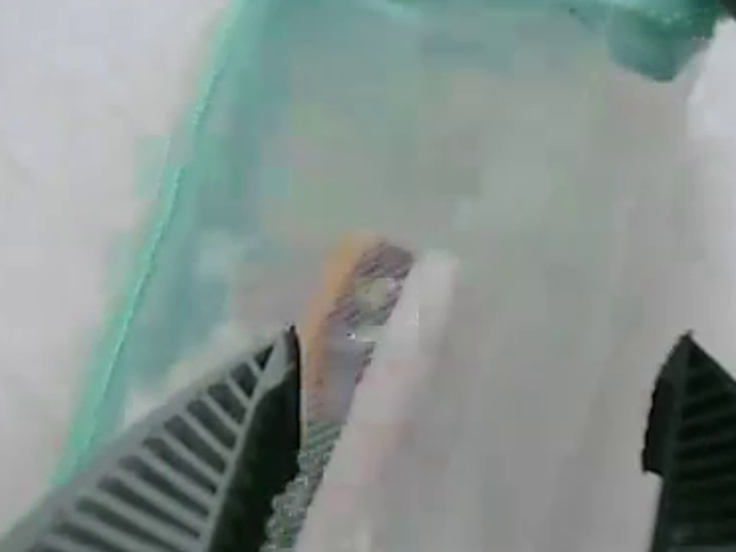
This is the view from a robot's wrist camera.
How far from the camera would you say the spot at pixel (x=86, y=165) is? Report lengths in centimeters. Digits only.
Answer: 24.8
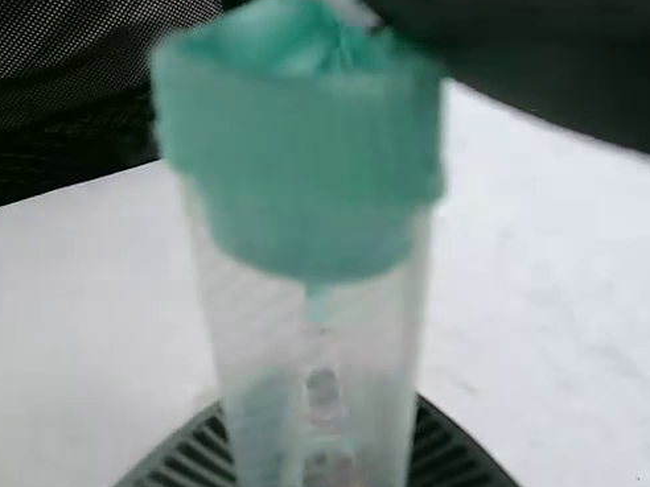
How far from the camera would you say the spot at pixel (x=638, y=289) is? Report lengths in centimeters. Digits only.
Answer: 30.2
